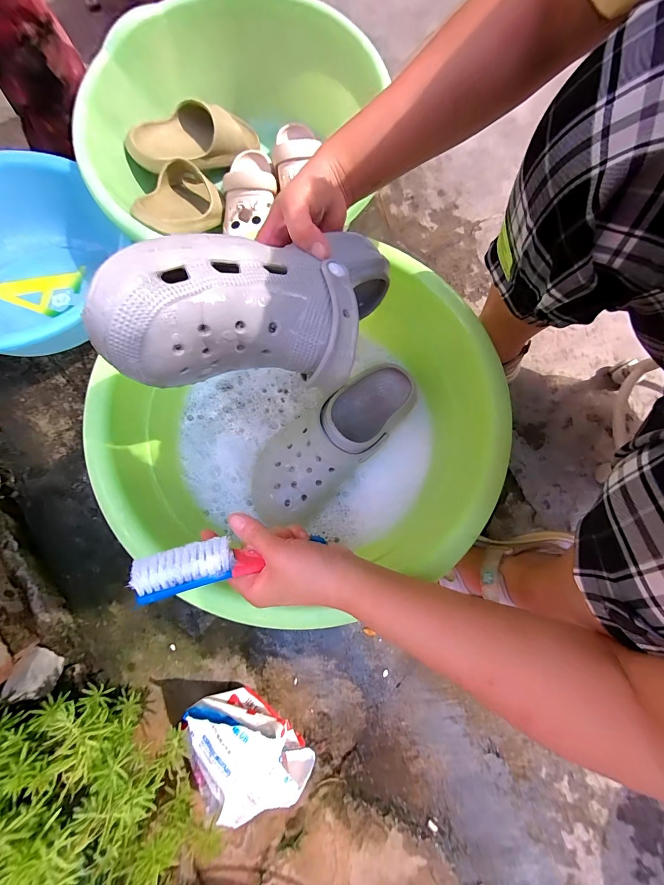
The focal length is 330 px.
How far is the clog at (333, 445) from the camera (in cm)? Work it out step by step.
Endpoints: (395, 365), (257, 517)
True size: about 27.1 cm
Size in pixels = sqrt((395 - 257)^2 + (517 - 365)^2) = 205 px
Depth = focal length * true size / size in pixels = 330 * 27.1 / 205 = 43.6 cm
